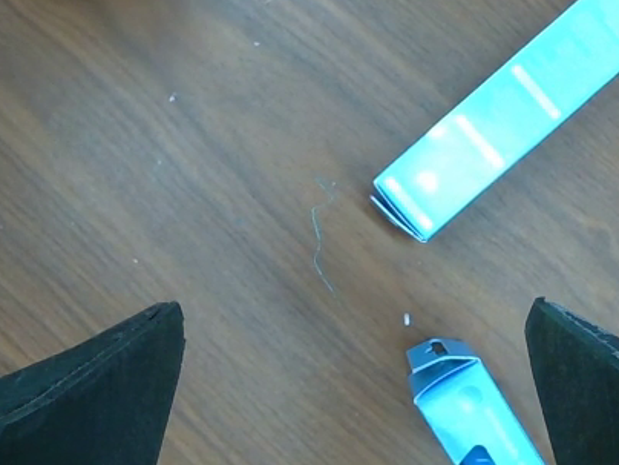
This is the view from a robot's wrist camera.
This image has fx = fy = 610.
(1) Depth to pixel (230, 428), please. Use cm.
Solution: 29.1 centimetres.
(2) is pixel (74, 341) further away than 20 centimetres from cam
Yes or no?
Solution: Yes.
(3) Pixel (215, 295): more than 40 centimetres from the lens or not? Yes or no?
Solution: No.
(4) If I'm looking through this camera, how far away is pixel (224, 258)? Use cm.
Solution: 28.8 centimetres.
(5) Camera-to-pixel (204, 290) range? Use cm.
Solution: 29.0 centimetres.
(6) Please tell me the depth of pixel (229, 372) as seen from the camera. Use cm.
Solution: 29.0 centimetres.
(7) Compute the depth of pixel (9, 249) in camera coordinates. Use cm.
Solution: 29.8 centimetres.
